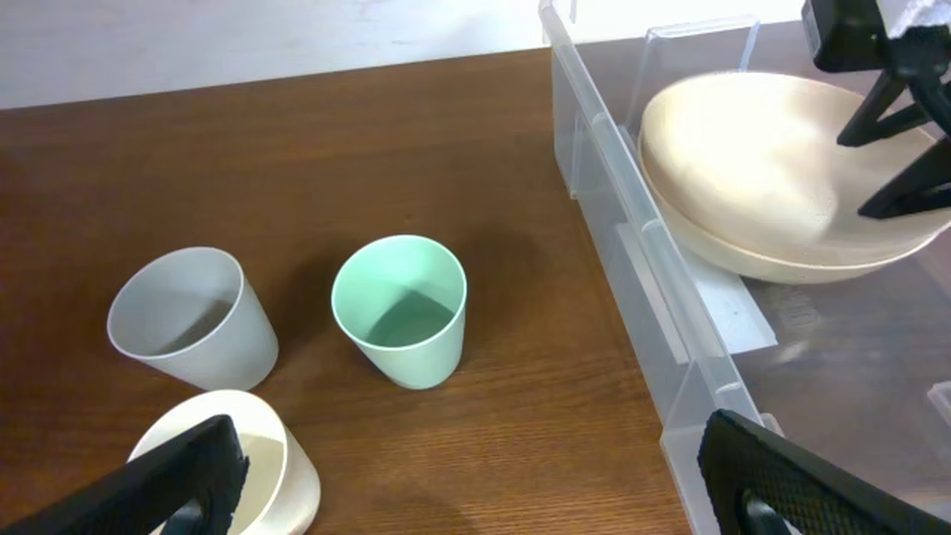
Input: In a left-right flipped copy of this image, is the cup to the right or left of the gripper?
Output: Right
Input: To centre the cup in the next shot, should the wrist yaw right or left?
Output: Left
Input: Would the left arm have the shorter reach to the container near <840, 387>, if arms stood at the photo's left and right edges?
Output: No
